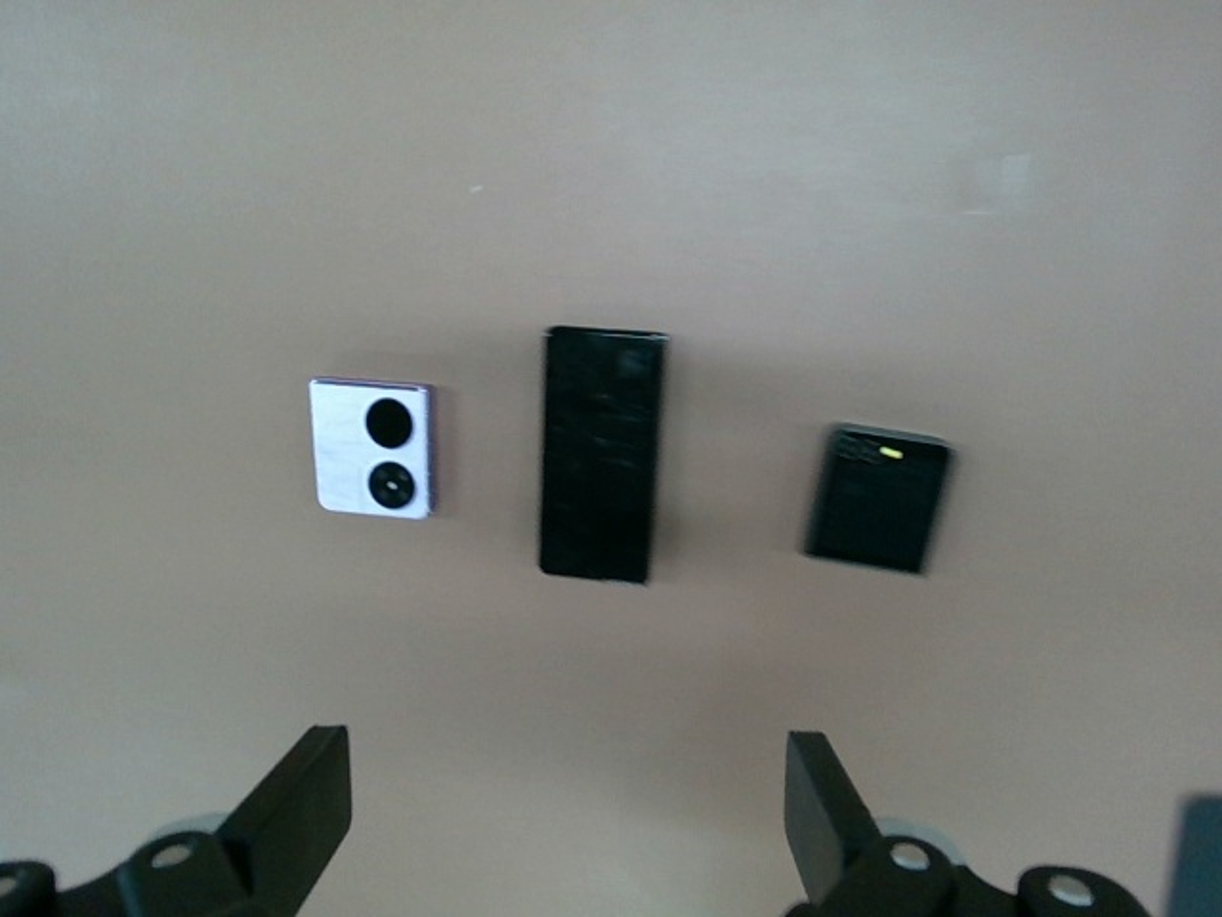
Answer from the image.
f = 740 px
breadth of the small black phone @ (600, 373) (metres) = 0.070
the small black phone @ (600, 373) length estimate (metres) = 0.155
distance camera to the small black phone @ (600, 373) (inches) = 16.9
